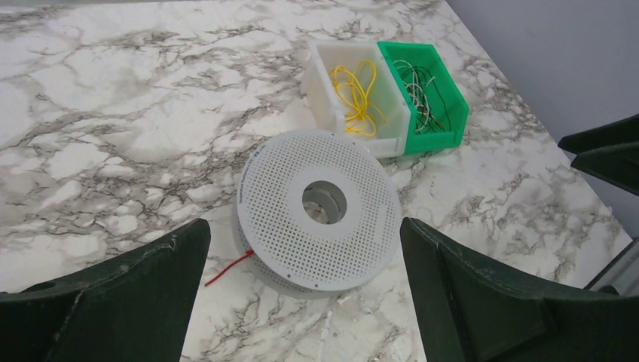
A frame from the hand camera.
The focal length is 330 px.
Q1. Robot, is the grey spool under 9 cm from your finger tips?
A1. No.

